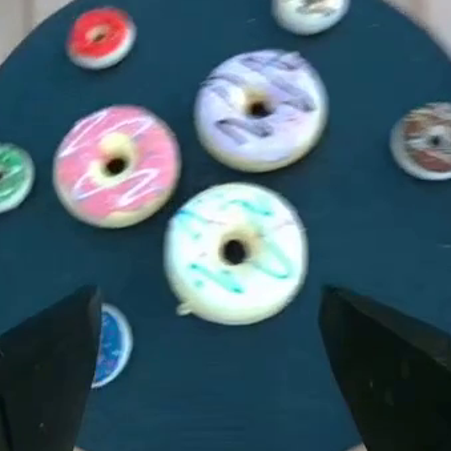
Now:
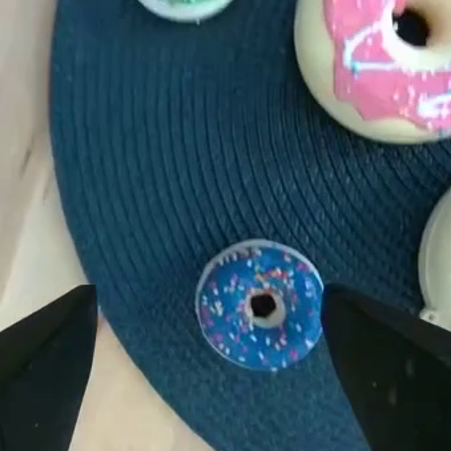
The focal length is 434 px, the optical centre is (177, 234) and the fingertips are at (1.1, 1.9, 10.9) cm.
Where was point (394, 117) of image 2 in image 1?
[111, 212]
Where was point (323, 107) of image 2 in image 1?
[85, 222]
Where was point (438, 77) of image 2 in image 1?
[123, 184]
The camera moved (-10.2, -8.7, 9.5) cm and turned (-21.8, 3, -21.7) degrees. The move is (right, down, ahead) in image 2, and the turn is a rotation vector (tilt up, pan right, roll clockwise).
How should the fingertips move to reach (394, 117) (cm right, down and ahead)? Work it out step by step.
Match in image 1: (111, 212)
Lens distortion: small
With the camera's turn undone = (111, 212) rotated by (21.8, -3, 21.7) degrees = (127, 6)
Shift in x = 127 - 394 = -267 px
Pixels from centre = 127 - 177 = -50 px
Depth = (focal length * move right - pixels from centre * move ahead) / shift = (434 * (-10.2) - (-50) * 9.5) / (-267) = (-4426.8 - (-475)) / (-267) = -3951.8 / (-267) = 14.8 cm
Right of the camera = (x - centre x) * depth / focal length = (394 - 177) * 14.8 / 434 = 7.4 cm
Down from the camera = (y - centre y) * depth / focal length = (117 - 234) * 14.8 / 434 = -4.0 cm
From the fingertips = (right, down, depth) - fingertips = (7.4, -4.0, 14.8) - (1.1, 1.9, 10.9) = (6.3, -5.9, 3.9) cm
Is that point where the fingertips would close? no
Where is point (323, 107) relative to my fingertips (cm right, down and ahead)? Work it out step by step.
Match in image 1: (85, 222)
Lens distortion: small
With the camera's turn undone = (85, 222) rotated by (21.8, -3, 21.7) degrees = (96, 5)
Shift in x = 96 - 323 = -227 px
Pixels from centre = 96 - 177 = -81 px
Depth = (focal length * move right - pixels from centre * move ahead) / shift = (434 * (-10.2) - (-81) * 9.5) / (-227) = (-4426.8 - (-769.5)) / (-227) = -3657.3 / (-227) = 16.1 cm
Right of the camera = (x - centre x) * depth / focal length = (323 - 177) * 16.1 / 434 = 5.4 cm
Down from the camera = (y - centre y) * depth / focal length = (107 - 234) * 16.1 / 434 = -4.7 cm
From the fingertips = (right, down, depth) - fingertips = (5.4, -4.7, 16.1) - (1.1, 1.9, 10.9) = (4.3, -6.6, 5.2) cm
Is that point where the fingertips would close? no
